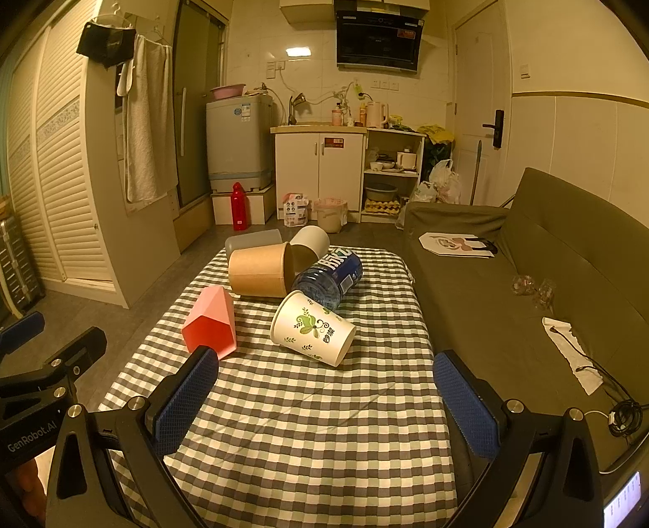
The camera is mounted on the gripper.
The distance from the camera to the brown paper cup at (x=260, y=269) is 360 mm.
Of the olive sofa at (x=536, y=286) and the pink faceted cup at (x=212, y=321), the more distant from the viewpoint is the olive sofa.
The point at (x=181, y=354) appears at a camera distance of 285 mm.
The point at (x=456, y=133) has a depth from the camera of 1824 mm.
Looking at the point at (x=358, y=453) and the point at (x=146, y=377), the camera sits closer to the point at (x=358, y=453).
